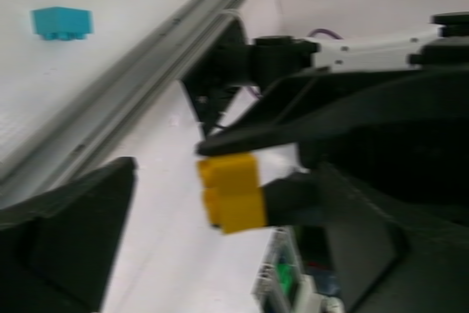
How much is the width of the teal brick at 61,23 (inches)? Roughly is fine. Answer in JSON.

{"result_in": 1}

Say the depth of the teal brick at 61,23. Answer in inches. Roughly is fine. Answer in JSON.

{"result_in": 10}

